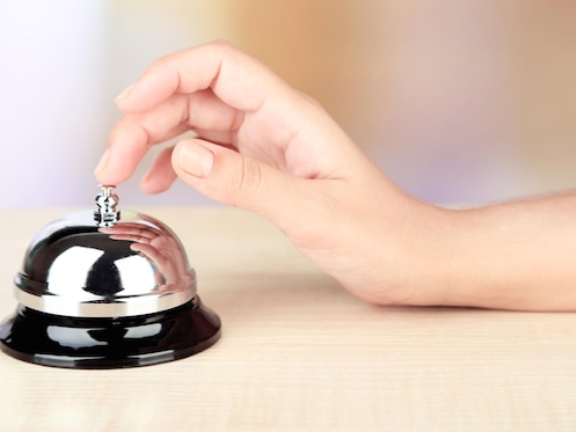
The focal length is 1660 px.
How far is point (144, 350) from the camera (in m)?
0.62
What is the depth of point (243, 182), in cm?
65.8
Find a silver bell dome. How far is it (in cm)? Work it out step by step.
Location: (106, 293)
Opposite edges: (15, 295), (196, 293)
Span in the image = sqrt((196 - 15)^2 + (295 - 293)^2) = 181 px
Physical span ≈ 6.9 cm
Depth = focal length * physical span / span in the image = 1660 * 6.9 / 181 = 63.3 cm
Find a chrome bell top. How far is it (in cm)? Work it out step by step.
Location: (106, 264)
Opposite edges: (22, 269), (187, 262)
Span in the image = sqrt((187 - 22)^2 + (269 - 262)^2) = 165 px
Physical span ≈ 6.3 cm
Depth = focal length * physical span / span in the image = 1660 * 6.3 / 165 = 63.4 cm
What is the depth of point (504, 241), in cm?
73.0
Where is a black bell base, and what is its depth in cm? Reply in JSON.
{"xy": [109, 338], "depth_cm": 62.3}
